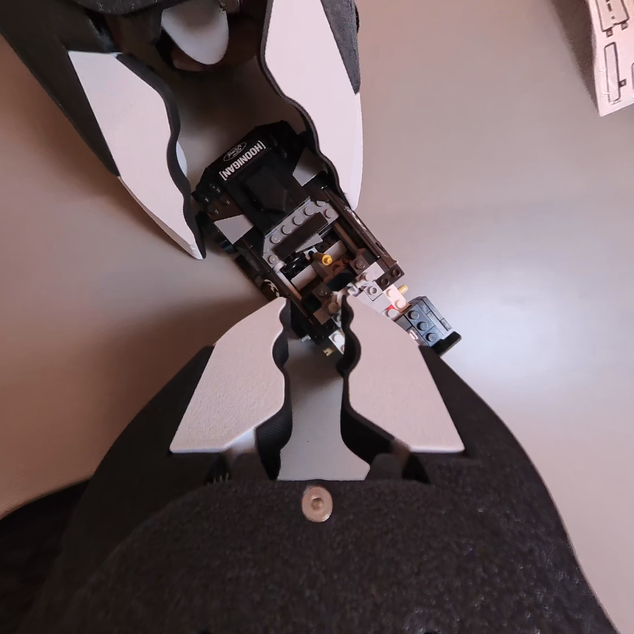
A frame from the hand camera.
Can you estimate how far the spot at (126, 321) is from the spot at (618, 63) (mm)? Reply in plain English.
About 347 millimetres.
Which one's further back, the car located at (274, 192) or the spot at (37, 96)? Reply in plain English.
My answer is the spot at (37, 96).
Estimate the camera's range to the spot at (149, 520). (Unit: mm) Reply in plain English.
47 millimetres, roughly.
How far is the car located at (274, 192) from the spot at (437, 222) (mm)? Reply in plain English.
The distance is about 107 millimetres.
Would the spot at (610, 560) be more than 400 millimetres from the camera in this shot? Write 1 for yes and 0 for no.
0
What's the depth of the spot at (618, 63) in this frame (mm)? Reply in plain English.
Roughly 165 millimetres.
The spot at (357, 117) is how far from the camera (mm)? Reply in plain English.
Its depth is about 120 millimetres.
